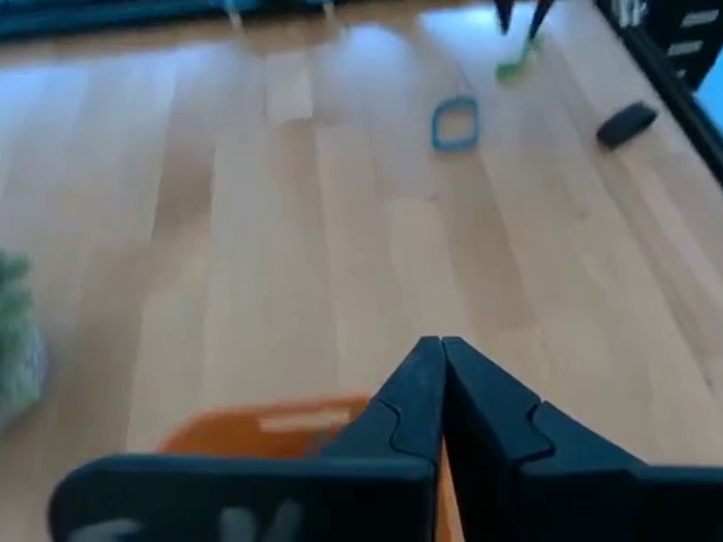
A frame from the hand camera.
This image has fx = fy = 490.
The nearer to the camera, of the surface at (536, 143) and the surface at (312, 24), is the surface at (536, 143).
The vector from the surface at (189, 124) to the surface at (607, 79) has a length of 41.1 centimetres.
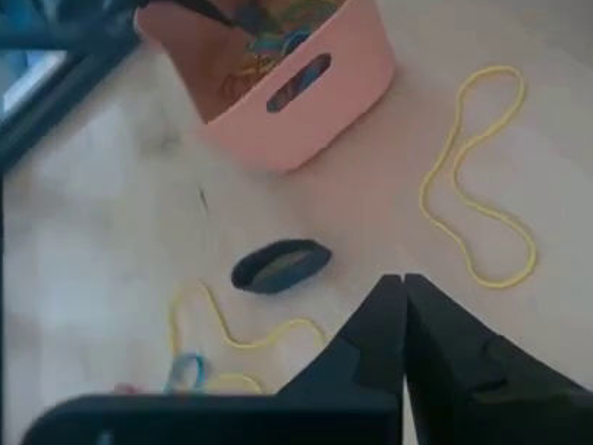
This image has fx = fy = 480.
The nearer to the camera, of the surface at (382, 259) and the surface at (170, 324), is the surface at (382, 259).
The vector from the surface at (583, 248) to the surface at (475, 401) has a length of 17.9 centimetres.
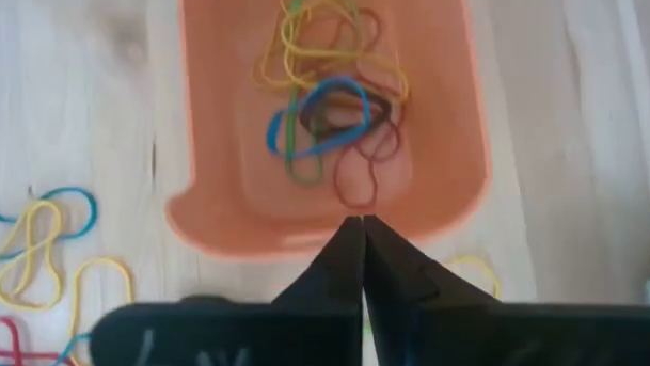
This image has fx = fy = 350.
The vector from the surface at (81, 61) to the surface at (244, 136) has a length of 12.9 centimetres.
